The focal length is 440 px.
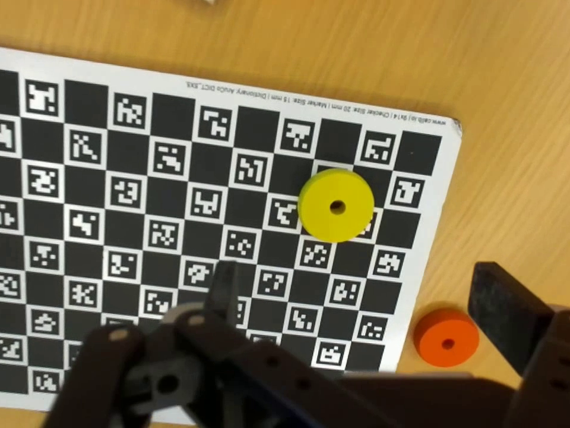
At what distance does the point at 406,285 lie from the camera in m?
0.236

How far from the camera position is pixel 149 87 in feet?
0.650

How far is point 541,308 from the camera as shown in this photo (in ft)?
0.419

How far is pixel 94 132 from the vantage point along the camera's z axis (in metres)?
0.203

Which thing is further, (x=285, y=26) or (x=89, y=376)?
(x=285, y=26)

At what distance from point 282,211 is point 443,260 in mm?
97

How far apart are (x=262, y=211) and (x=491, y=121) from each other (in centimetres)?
12.2

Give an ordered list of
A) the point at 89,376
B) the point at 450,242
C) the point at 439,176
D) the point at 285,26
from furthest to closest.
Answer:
the point at 450,242 > the point at 439,176 > the point at 285,26 > the point at 89,376

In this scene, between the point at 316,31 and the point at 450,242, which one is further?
the point at 450,242

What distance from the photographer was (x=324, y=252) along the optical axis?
0.228m

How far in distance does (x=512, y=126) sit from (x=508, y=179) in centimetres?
2.7

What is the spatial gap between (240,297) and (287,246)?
1.51 inches

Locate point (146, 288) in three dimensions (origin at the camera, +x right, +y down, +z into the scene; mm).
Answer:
(-73, 39, 229)

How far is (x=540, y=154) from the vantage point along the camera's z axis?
226 millimetres

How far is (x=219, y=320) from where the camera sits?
115 mm

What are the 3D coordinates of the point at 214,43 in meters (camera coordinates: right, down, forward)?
(-0.032, -0.077, 0.198)

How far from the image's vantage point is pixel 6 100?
0.196 meters
